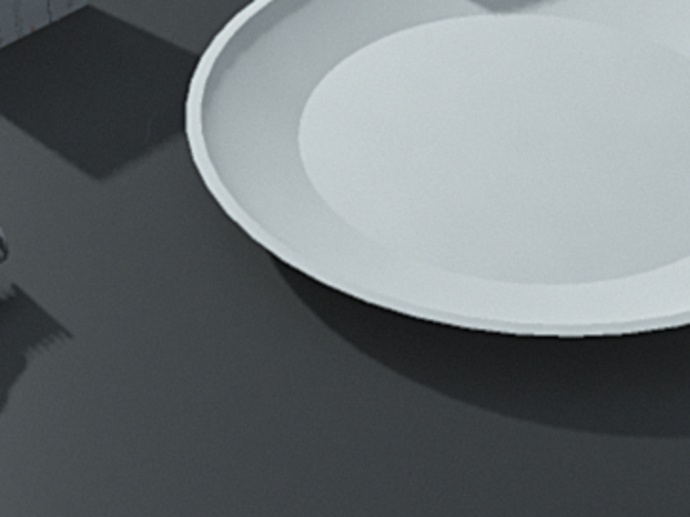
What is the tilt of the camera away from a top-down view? 50 degrees.
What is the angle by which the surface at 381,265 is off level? 20 degrees.
